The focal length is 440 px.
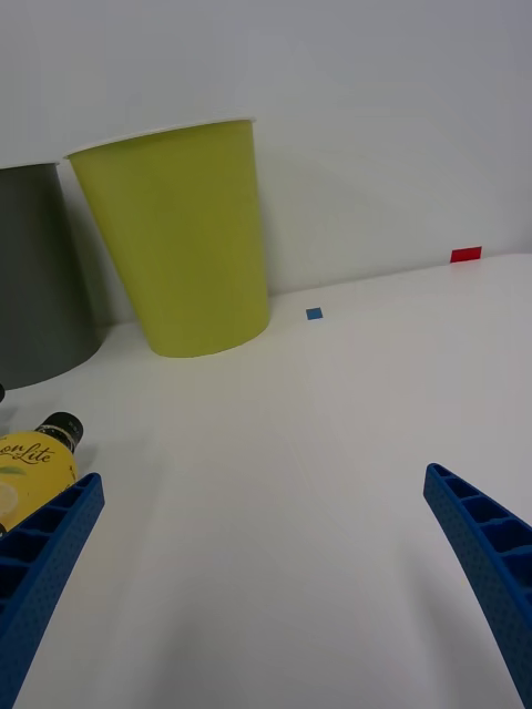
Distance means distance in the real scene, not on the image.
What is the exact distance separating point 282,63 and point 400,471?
0.502 m

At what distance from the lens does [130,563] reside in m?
0.247

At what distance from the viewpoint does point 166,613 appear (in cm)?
21.5

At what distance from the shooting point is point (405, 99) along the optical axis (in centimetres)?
54.6

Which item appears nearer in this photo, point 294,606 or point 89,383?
point 294,606

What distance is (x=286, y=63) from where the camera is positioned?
0.526m

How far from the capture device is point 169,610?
216 mm

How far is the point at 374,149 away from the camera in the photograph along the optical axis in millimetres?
572

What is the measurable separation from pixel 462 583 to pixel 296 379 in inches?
9.17

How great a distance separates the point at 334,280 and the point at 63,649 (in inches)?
21.76

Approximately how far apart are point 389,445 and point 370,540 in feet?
0.268

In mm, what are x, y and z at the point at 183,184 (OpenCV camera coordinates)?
(-77, -163, 411)

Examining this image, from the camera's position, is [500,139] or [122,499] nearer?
[122,499]

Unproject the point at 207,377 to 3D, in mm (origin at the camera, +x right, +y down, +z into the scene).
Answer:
(-58, 22, 449)

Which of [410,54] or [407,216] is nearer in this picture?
[410,54]

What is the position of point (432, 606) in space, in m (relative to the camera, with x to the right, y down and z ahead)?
(0.076, 0.114, 0.195)

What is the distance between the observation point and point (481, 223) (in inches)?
24.50

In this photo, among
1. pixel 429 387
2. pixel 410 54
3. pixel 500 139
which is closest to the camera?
pixel 429 387

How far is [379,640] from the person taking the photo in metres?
0.186

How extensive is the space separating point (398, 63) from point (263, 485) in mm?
533

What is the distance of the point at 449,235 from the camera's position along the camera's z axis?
0.629m

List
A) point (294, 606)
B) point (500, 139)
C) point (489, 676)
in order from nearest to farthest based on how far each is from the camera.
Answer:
point (489, 676) < point (294, 606) < point (500, 139)

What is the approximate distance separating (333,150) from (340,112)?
0.146ft
